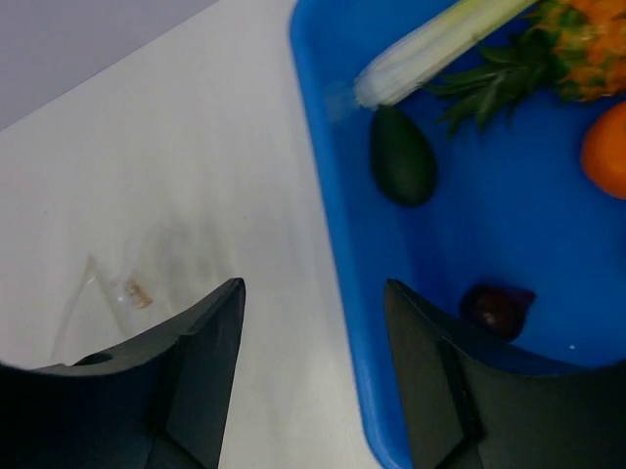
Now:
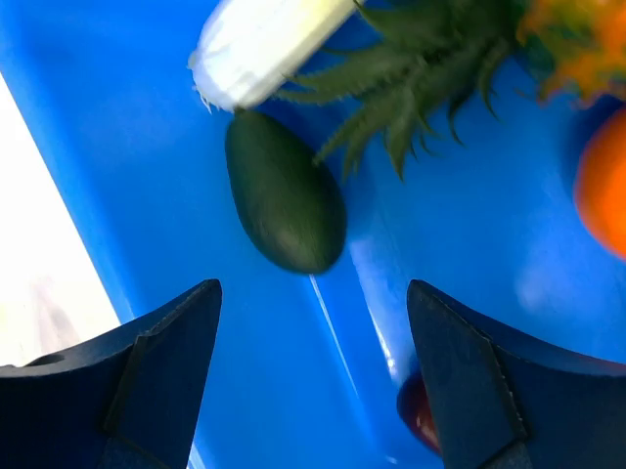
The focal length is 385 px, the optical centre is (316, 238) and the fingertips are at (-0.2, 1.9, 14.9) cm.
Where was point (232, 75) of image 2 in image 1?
[386, 83]
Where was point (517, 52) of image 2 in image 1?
[550, 72]
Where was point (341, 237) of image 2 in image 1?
[434, 182]
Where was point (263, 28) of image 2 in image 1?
[413, 57]
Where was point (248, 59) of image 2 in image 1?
[400, 73]
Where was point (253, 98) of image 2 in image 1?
[393, 99]
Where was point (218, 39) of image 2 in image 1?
[383, 63]
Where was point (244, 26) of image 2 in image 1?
[402, 56]
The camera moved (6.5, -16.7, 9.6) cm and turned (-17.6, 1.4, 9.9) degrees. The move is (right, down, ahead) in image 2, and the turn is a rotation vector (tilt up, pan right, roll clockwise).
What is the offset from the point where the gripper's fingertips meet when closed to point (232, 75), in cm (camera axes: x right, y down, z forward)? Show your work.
Same point in image 1: (386, 83)
Lens distortion: small
With the camera's turn undone = (386, 83) rotated by (17.6, -1.4, -9.9) degrees = (345, -90)
Parallax in y = -90 - 75 = -165 px
Pixels from centre = -90 - 238 = -328 px
Depth = (focal length * move down - pixels from centre * move ahead) / parallax = (385 * (-16.7) - (-328) * 9.6) / (-165) = (-6429.5 - (-3148.8)) / (-165) = -3280.7 / (-165) = 19.9 cm
Right of the camera = (x - centre x) * depth / focal length = (232 - 316) * 19.9 / 385 = -4.3 cm
Down from the camera = (y - centre y) * depth / focal length = (75 - 238) * 19.9 / 385 = -8.4 cm
Offset = (right, down, depth) - fingertips = (-4.3, -8.4, 19.9) - (-0.2, 1.9, 14.9) = (-4.1, -10.3, 5.0) cm
Between the fingers? no
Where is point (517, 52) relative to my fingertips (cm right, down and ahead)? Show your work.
Same point in image 1: (550, 72)
Lens distortion: small
With the camera's turn undone = (550, 72) rotated by (17.6, -1.4, -9.9) degrees = (540, -141)
Parallax in y = -141 - 52 = -193 px
Pixels from centre = -141 - 238 = -379 px
Depth = (focal length * move down - pixels from centre * move ahead) / parallax = (385 * (-16.7) - (-379) * 9.6) / (-193) = (-6429.5 - (-3638.4)) / (-193) = -2791.1 / (-193) = 14.5 cm
Right of the camera ≈ 7.7 cm
Down from the camera ≈ -7.1 cm
Offset = (right, down, depth) - fingertips = (7.7, -7.1, 14.5) - (-0.2, 1.9, 14.9) = (7.9, -9.0, -0.4) cm
Between the fingers? no
